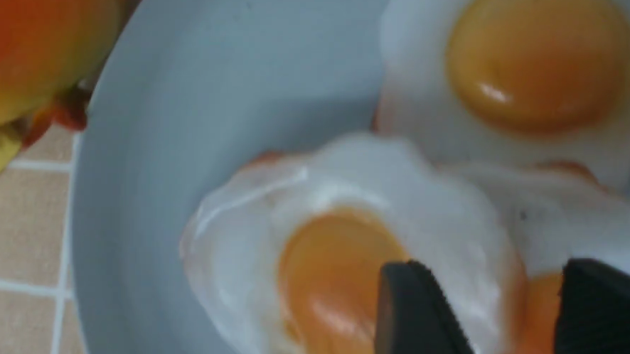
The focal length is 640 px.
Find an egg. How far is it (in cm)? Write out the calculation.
Pixel: (329, 212)
Edge pixels: (204, 309), (503, 227)
Apparent size = √((503 − 204)² + (309 − 227)²) = 310 px
Physical size ≈ 8.3 cm
Distance = focal length × physical size ÷ apparent size = 640 × 8.3 ÷ 310 = 17.1 cm
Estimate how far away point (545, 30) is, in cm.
15.0
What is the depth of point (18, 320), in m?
0.214
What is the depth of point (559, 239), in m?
0.146
